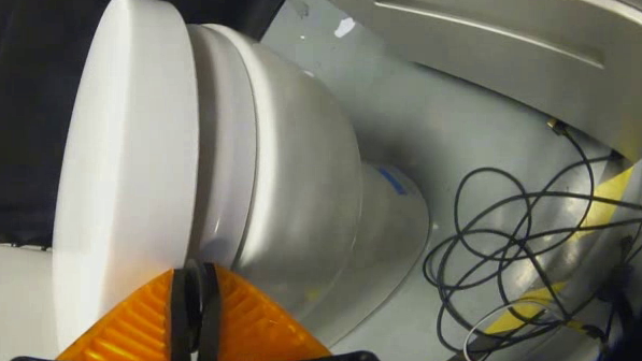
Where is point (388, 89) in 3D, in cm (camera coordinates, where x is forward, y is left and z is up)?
(60.1, -13.0, 17.7)

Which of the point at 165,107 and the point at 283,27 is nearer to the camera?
the point at 165,107

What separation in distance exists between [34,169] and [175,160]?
1282 millimetres

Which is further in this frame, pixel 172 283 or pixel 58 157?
pixel 58 157

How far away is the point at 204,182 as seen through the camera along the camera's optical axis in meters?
0.143

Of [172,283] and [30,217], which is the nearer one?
[172,283]

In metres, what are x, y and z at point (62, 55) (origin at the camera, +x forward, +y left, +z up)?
(0.737, 0.734, 0.414)

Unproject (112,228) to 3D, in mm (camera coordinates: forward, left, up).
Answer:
(116, 78, -24)

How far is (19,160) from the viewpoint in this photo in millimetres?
888

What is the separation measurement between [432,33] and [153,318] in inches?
14.32

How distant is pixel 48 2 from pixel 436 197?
1054mm

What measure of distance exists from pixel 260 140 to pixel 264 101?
0.93 inches

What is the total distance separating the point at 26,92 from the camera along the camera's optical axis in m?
0.734

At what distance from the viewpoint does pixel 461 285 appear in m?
0.442

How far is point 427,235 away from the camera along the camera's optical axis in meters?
0.503

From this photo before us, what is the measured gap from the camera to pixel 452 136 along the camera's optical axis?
519 mm

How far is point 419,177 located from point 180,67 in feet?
1.538

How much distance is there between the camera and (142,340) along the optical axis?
0.283 ft

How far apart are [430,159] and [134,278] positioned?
492 mm

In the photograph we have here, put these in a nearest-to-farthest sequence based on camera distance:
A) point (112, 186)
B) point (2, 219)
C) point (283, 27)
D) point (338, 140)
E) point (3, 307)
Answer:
point (112, 186), point (338, 140), point (3, 307), point (283, 27), point (2, 219)

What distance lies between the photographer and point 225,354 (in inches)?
3.38

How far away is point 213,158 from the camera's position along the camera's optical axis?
146 mm

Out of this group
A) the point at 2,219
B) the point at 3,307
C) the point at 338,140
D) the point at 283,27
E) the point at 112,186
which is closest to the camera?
the point at 112,186
